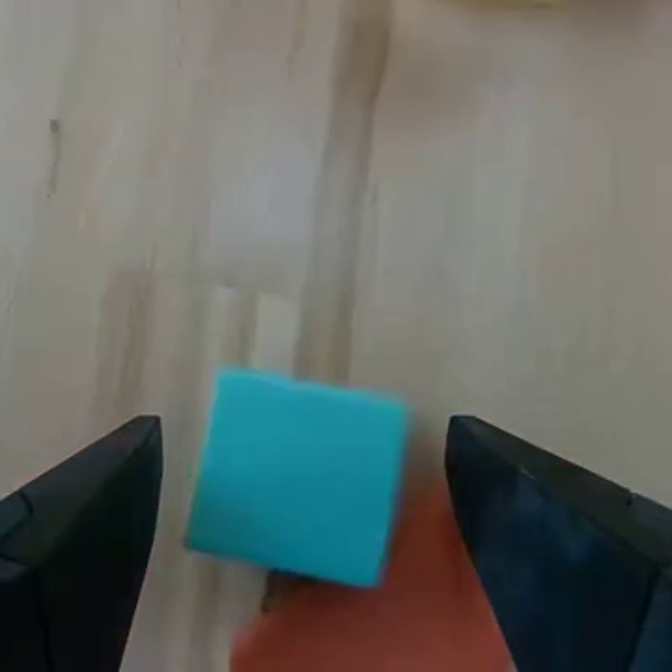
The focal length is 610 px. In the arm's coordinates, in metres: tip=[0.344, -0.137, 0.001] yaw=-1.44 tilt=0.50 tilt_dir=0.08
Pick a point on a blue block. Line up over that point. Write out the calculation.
Blue block: at (303, 458)
Where the gripper would land: (311, 447)
Error right in the image: about -0.003 m
Error up in the image: about -0.002 m
Image right, in the arm's axes = (cos(yaw), sin(yaw)) = (cos(-1.44), sin(-1.44)) = (0.130, -0.991)
Image up, in the arm's axes = (-sin(yaw), cos(yaw)) = (0.991, 0.130)
Move = error right * image right + error up * image up = -0.003 * (0.130, -0.991) + (-0.002) * (0.991, 0.130) = (-0.002, 0.003) m
Goal = tip + move = (0.344, -0.137) + (-0.002, 0.003) = (0.342, -0.134) m
Length of the move = sqrt((-0.002)^2 + 0.003^2) = 0.004 m
Lined up before moving (within 0.02 m)? 0.004 < 0.02, so yes
